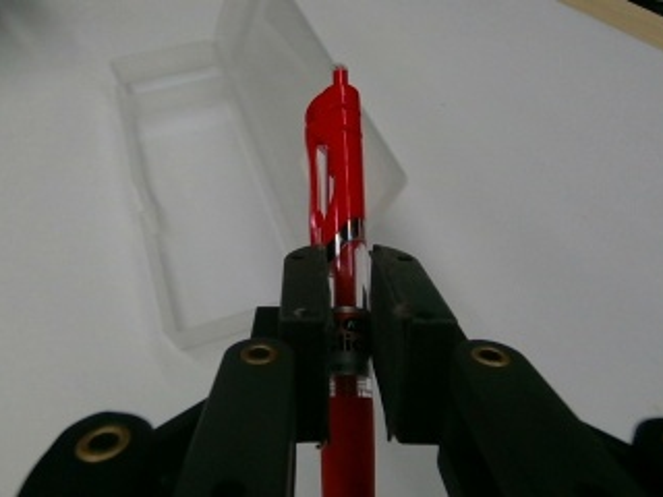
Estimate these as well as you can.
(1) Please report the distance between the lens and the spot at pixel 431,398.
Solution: 0.071 meters
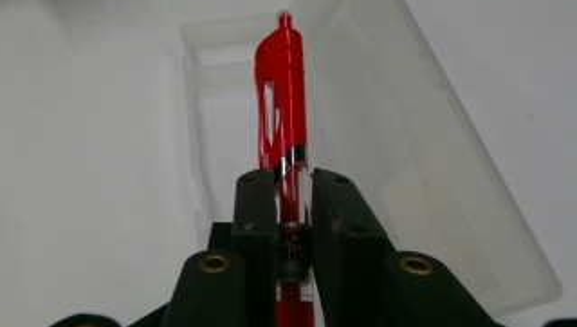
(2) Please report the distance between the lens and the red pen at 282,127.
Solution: 0.098 meters
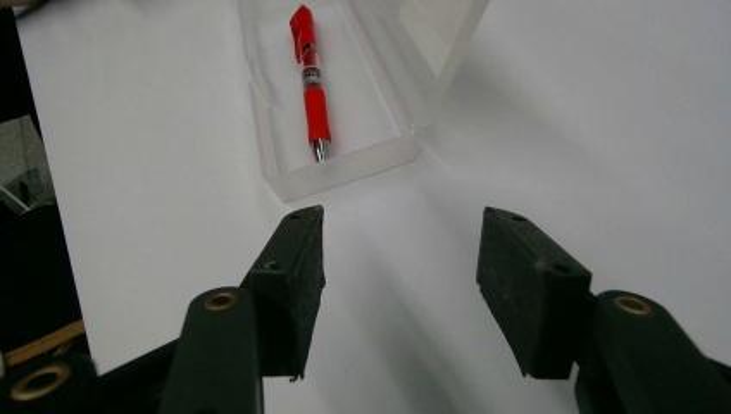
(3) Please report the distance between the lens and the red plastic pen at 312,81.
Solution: 0.208 meters
